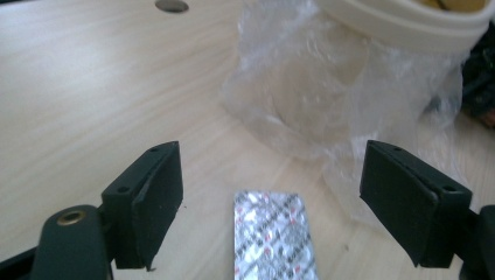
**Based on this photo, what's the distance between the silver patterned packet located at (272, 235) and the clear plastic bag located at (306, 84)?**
4.7 inches

